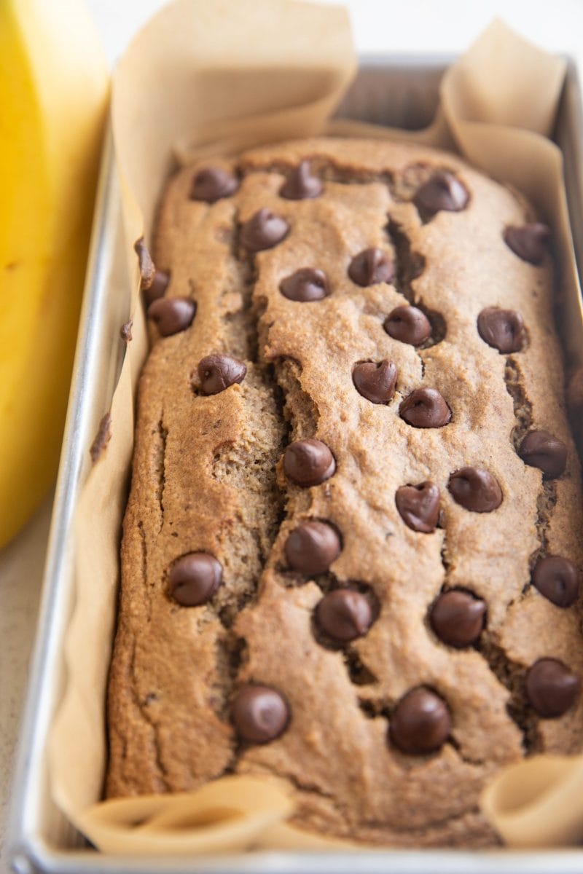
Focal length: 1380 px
The range from the camera to the chocolate chip near 420,722 is 0.23 m.
The photo places the surface at 114,135 at a depth of 0.30 m.
The distance between the lens and the surface at 168,310 is 0.29 m.
Ranking the surface at 75,511 and the surface at 537,247 by depth, the farther comes out as the surface at 537,247.
The vector from the surface at 75,511 to the chocolate chip near 420,722 has a length of 0.07 m.
